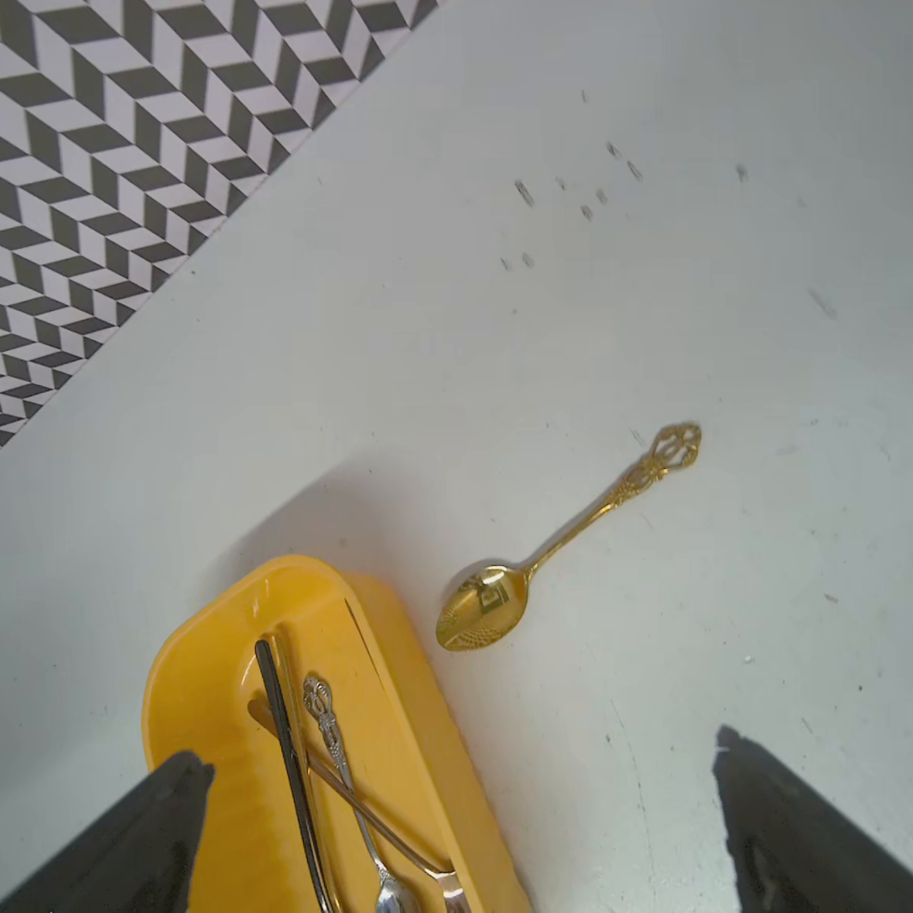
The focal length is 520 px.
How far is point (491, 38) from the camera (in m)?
0.349
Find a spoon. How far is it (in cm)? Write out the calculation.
Location: (481, 614)
Edges: (442, 646), (683, 423)
Apparent span = √((683 - 442)² + (646 - 423)²) = 328 px
True span ≈ 16.5 cm
Depth = focal length × true span / apparent span = 520 × 16.5 / 328 = 26.2 cm
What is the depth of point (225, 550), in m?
0.373
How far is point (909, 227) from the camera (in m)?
0.236
